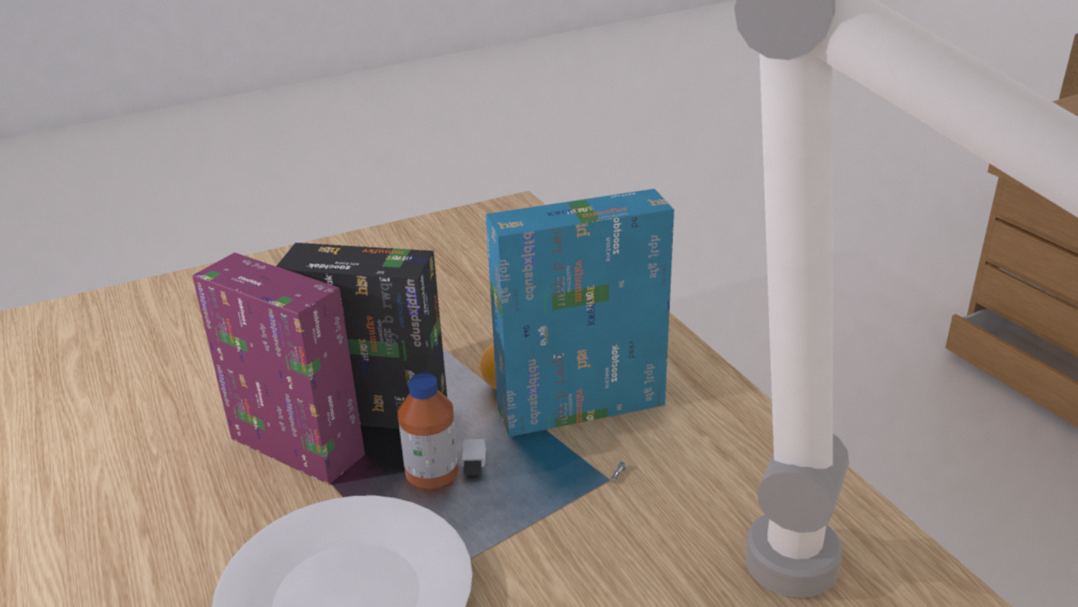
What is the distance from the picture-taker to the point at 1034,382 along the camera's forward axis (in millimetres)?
2214

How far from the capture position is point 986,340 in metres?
2.300

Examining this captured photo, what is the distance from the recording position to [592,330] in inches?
44.37

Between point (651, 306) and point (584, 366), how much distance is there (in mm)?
104

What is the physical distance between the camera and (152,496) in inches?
43.39

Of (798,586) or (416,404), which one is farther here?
(416,404)

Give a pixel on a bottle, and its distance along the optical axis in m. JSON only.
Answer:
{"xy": [428, 434], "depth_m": 1.060}

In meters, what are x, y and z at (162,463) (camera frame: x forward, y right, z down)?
(1.150, -0.436, 0.185)

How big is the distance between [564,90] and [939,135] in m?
1.476

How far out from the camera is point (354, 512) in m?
1.046

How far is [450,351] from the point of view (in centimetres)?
133.2

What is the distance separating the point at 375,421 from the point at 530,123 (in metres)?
2.774

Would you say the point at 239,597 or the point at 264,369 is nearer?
the point at 239,597

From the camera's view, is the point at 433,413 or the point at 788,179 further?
the point at 433,413

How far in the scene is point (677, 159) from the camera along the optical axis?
3.492 m

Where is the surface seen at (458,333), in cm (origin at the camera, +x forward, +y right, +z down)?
(136.9, -11.1, 4.2)

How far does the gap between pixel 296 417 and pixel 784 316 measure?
544 millimetres

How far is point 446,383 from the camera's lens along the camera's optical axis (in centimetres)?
126.6
